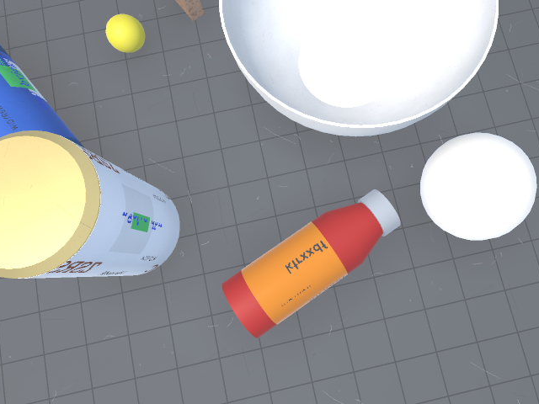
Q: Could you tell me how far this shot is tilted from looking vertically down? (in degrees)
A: 11
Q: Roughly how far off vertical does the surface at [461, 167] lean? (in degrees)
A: 54
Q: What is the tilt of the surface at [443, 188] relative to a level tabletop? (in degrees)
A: 55
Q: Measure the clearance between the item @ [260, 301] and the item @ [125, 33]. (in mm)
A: 184
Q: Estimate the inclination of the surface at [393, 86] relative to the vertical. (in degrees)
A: 48
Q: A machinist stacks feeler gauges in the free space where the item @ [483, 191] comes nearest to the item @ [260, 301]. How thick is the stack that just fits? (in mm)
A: 19
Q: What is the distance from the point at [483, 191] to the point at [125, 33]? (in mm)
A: 268
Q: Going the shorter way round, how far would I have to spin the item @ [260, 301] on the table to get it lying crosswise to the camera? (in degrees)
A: 34
